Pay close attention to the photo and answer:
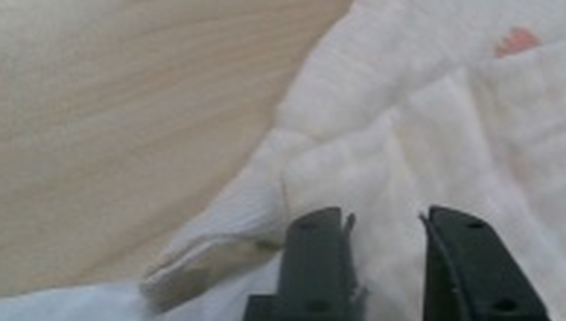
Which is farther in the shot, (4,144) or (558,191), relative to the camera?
(558,191)

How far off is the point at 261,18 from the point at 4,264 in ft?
0.287

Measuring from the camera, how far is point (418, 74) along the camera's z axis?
0.534 ft

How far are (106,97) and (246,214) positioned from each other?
1.88 inches

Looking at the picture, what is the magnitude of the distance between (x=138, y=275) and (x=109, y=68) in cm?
5.7

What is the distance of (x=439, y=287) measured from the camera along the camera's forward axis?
0.280ft

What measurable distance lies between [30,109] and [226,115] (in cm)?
3.9

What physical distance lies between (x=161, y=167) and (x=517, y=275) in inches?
2.99

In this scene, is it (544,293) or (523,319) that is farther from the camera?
(544,293)

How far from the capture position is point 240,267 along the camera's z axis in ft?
0.328

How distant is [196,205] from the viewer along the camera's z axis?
0.403 ft

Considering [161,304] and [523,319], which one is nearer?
[523,319]

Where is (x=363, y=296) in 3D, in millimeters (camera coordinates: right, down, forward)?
(13, 22, 101)

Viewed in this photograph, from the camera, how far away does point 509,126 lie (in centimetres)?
15.5

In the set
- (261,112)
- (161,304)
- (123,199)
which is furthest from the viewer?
(261,112)

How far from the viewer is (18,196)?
0.118 meters

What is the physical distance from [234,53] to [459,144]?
0.057 meters

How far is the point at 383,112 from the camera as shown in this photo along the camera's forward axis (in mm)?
143

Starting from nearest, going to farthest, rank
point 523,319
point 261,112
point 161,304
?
1. point 523,319
2. point 161,304
3. point 261,112

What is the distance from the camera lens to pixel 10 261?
0.360 feet

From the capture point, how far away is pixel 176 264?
0.097 m

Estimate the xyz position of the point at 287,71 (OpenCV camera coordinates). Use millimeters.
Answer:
(1, -21, 155)

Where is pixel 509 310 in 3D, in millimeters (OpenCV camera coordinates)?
(27, 18, 72)
